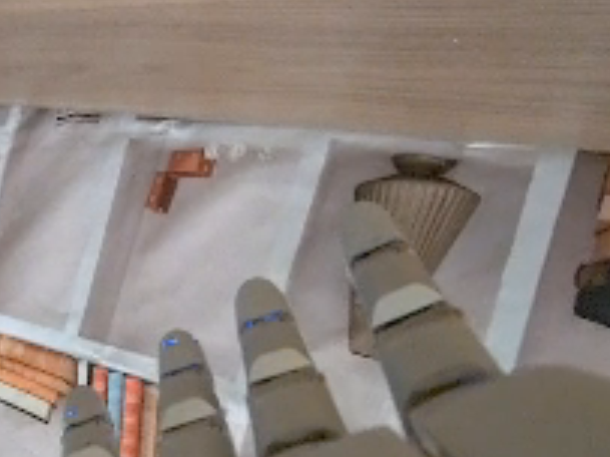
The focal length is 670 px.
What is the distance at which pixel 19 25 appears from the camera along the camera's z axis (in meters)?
0.487

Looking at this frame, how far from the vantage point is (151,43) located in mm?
473

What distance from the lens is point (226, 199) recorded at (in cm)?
54.3

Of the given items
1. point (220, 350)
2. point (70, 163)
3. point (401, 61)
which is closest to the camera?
point (401, 61)

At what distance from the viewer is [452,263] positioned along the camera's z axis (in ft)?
1.511

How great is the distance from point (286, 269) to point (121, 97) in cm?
19.8

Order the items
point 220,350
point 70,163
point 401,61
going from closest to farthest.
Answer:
point 401,61
point 220,350
point 70,163

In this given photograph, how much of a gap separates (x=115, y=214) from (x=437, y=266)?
0.269m

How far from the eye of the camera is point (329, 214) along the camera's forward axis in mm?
505

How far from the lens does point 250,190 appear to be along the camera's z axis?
53.8 cm

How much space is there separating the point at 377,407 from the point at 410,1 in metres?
0.211

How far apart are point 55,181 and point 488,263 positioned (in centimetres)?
38.4

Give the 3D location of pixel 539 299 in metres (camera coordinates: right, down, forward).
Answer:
(0.119, 0.039, 0.436)

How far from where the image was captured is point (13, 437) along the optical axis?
1.813 feet

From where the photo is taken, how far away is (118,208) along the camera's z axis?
1.922 ft

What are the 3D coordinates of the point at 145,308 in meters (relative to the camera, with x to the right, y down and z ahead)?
(-0.126, 0.058, 0.540)

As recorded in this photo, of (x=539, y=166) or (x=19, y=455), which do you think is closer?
(x=539, y=166)

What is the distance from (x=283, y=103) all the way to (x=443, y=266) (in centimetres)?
14.8

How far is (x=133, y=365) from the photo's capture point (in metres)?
0.525

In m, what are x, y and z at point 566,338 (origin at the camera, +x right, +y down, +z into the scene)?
(0.129, 0.057, 0.424)

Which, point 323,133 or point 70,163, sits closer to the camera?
point 323,133

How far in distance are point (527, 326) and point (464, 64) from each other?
13.5cm
